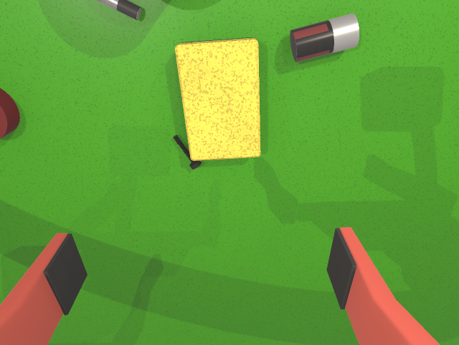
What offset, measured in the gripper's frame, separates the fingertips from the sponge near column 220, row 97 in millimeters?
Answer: 2 millimeters to the right, 2 millimeters up, 177 millimeters forward
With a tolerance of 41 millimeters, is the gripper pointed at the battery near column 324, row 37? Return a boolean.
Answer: false
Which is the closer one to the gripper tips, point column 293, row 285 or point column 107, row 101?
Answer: point column 107, row 101
